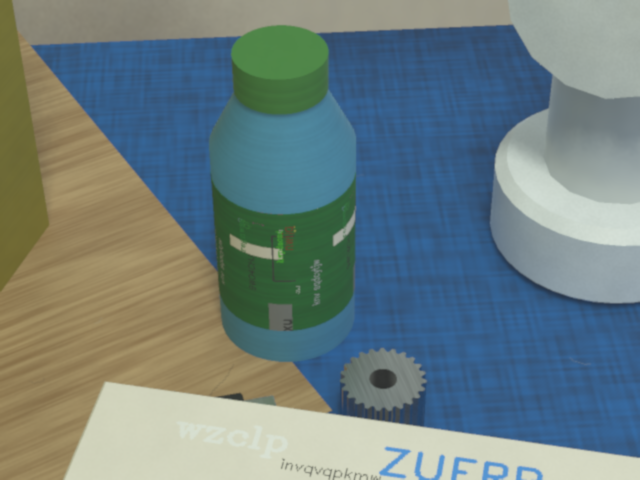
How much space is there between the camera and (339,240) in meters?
0.493

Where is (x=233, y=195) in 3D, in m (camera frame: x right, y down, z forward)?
(-0.027, -0.014, 0.477)

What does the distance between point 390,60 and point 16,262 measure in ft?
0.644

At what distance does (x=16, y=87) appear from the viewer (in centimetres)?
52.5

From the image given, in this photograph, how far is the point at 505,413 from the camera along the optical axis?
0.499 meters

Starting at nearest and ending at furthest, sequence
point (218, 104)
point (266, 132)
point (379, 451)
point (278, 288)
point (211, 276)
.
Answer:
point (379, 451), point (266, 132), point (278, 288), point (211, 276), point (218, 104)

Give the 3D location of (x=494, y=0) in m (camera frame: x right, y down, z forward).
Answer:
(0.110, -0.150, 0.943)

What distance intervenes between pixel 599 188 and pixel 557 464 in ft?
0.472

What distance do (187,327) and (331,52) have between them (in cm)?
18.1

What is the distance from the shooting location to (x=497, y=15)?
0.951 meters

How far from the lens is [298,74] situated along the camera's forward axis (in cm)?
45.3

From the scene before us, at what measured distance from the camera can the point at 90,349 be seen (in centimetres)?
52.3

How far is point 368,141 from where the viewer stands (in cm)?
61.3

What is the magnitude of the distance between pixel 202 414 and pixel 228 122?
99mm

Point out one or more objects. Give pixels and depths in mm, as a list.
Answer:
- gear (383,388): 491 mm

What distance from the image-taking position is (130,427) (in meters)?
0.419

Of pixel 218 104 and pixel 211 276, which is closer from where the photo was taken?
pixel 211 276

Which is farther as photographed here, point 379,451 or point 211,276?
point 211,276
